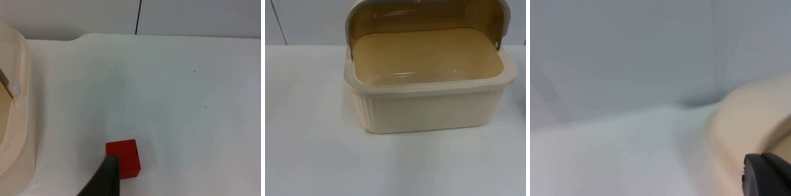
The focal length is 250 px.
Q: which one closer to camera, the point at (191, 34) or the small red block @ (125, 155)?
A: The small red block @ (125, 155).
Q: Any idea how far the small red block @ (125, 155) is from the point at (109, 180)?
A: Around 30.3 centimetres.
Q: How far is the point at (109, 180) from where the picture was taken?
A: Around 8.9 centimetres.
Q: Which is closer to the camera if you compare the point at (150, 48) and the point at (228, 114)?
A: The point at (228, 114).
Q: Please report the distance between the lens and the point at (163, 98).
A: Around 51.6 centimetres.
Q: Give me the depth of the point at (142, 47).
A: Around 58.9 centimetres.
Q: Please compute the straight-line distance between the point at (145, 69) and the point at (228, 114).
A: Around 19.9 centimetres.
